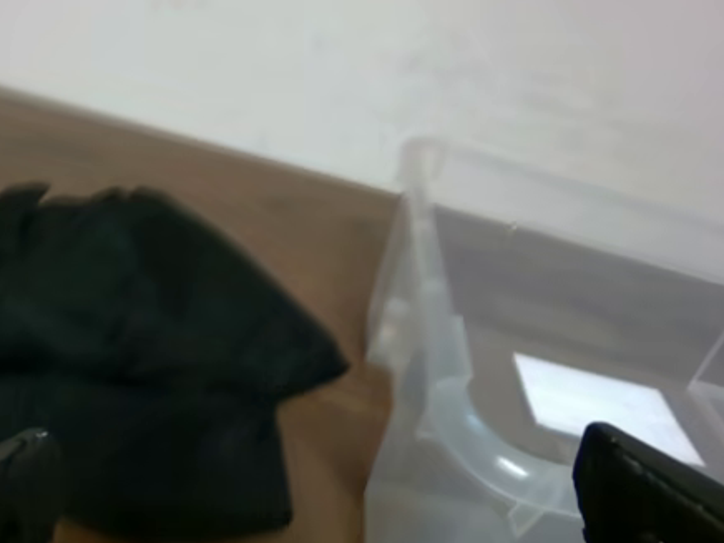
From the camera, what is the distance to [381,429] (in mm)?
332

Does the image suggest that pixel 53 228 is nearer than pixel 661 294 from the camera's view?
Yes

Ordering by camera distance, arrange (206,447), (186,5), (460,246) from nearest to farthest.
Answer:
(206,447)
(460,246)
(186,5)

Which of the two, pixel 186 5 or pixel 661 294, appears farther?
pixel 186 5

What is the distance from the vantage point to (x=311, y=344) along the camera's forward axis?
0.32 metres

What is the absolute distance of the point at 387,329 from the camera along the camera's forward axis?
378 mm

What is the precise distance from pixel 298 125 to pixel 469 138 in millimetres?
185

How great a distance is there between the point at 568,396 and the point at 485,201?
0.15m

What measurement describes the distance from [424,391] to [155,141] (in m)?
0.48

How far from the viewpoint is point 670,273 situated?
1.350 feet

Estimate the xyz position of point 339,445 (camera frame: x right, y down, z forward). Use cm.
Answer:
(-1.4, 10.0, 31.2)

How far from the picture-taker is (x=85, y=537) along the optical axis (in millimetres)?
222

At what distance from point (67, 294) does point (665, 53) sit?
573mm

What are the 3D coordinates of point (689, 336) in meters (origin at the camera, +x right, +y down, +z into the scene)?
(0.251, 0.050, 0.441)

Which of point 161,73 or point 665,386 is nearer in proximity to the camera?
point 665,386

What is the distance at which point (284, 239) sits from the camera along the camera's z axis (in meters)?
0.47

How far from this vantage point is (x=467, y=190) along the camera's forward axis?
0.37 metres

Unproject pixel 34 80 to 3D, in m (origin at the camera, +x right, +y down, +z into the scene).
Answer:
(-0.358, -0.209, 0.549)

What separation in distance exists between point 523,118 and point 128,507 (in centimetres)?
51.9

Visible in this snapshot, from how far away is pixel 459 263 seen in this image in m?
0.40

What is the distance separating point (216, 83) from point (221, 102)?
0.78 inches

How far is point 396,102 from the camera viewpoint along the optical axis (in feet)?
1.86

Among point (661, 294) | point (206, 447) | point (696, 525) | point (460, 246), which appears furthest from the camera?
point (661, 294)
